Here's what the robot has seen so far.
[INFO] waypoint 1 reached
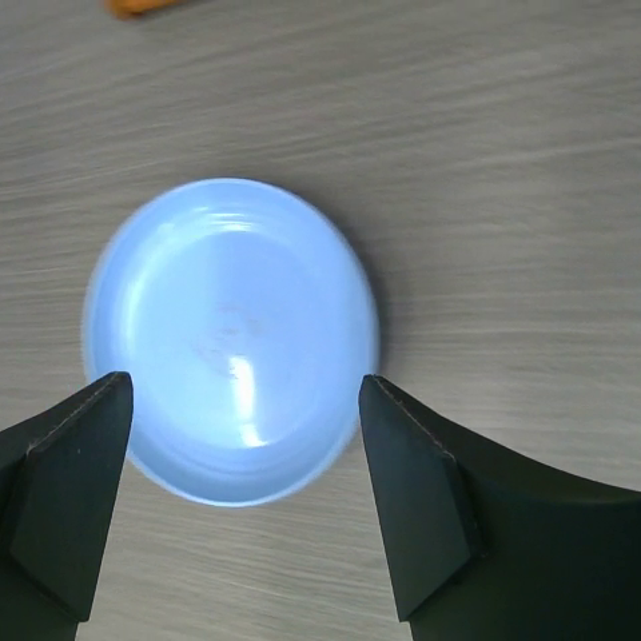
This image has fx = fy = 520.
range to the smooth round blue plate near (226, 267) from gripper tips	19.2 cm
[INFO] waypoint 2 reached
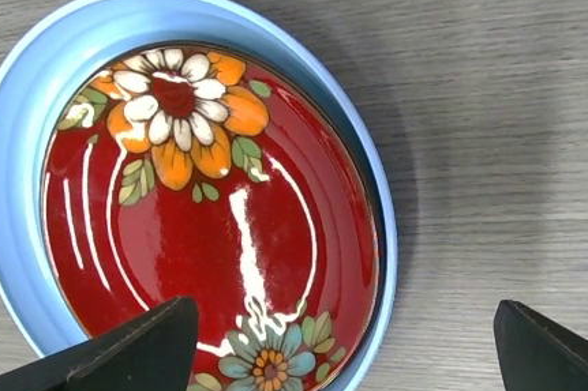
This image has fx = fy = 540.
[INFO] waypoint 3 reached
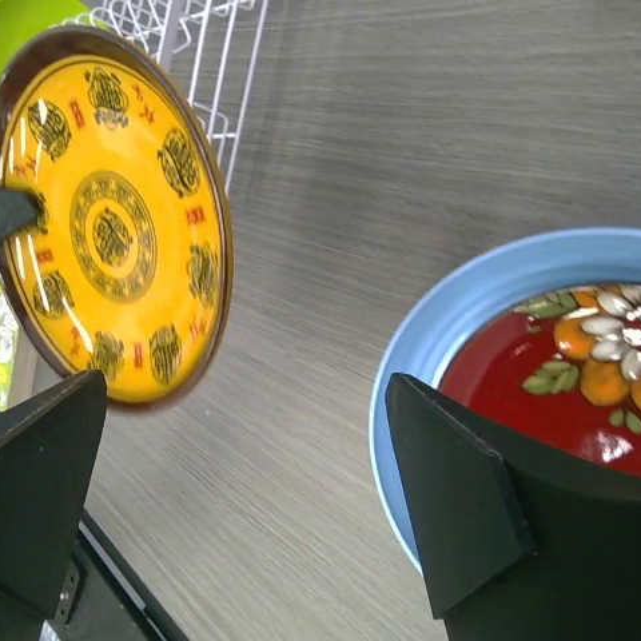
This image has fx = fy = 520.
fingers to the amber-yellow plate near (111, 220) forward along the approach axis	9.0 cm
